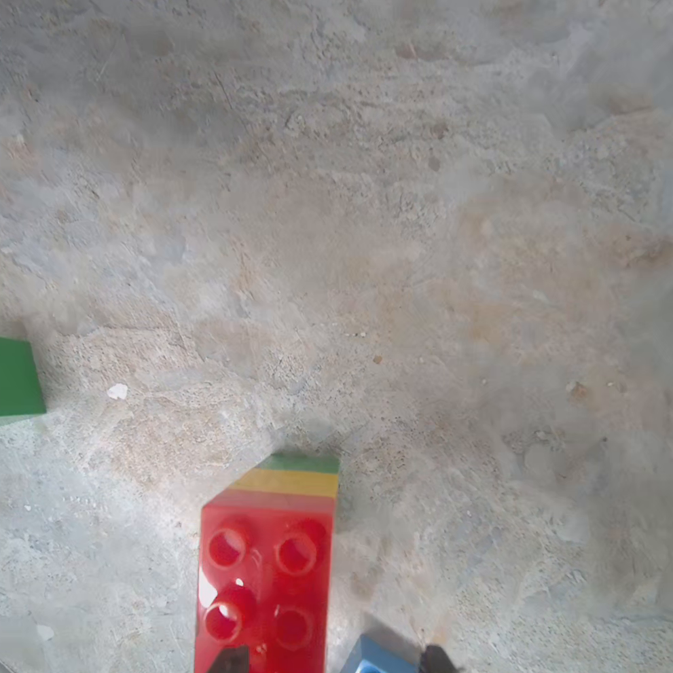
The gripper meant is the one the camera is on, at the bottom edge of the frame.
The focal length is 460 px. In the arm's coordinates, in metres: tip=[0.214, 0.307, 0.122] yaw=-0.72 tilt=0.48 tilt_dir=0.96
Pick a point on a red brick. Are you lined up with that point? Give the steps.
Red brick: pixel (265, 609)
Spot straight below the gripper: (347, 529)
Gap right in the image ≈ -0.018 m
Gap up in the image ≈ 0.001 m
Image right, in the arm's axes = (cos(yaw), sin(yaw)) = (cos(-0.72), sin(-0.72)) = (0.752, -0.659)
Image up, in the arm's axes = (-sin(yaw), cos(yaw)) = (0.659, 0.752)
Move = gap right × image right + gap up × image up = -0.018 × (0.752, -0.659) + 0.001 × (0.659, 0.752) = (-0.013, 0.013) m
Target = tip + move = (0.214, 0.307) + (-0.013, 0.013) = (0.201, 0.320) m
Distance to move = √((-0.013)² + 0.013²) = 0.018 m
Lined up (within 0.02 m)? 0.018 < 0.02, so yes
